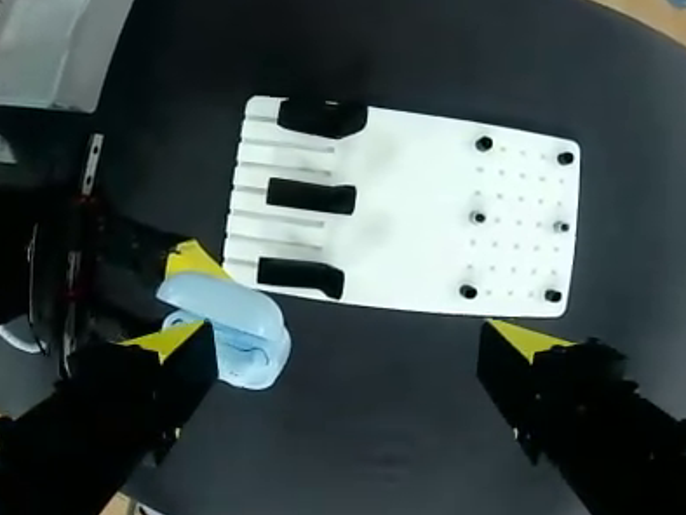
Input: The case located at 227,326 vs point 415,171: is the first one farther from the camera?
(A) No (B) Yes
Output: A
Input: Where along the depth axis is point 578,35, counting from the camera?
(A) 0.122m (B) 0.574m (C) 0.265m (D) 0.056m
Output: C
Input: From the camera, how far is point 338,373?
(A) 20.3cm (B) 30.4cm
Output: B
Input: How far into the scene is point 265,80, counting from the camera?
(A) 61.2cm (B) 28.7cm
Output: B
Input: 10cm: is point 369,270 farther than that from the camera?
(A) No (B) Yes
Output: B
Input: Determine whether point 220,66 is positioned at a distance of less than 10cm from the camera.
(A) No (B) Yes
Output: A
